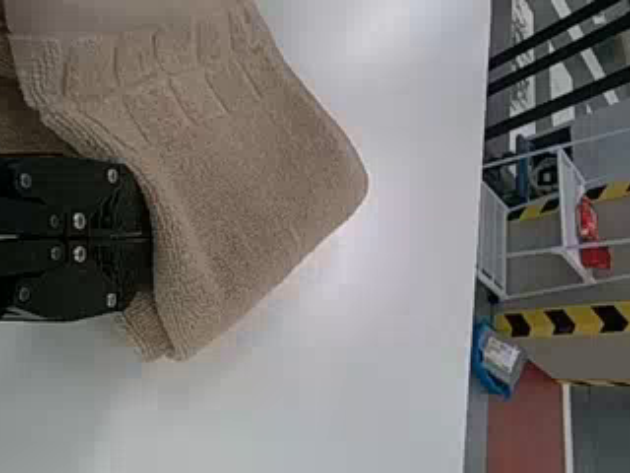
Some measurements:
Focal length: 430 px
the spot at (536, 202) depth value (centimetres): 236.4
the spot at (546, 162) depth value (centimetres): 248.8
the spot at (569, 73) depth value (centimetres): 424.9
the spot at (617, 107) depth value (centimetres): 229.3
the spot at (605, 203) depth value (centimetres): 209.2
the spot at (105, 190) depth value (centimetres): 15.7
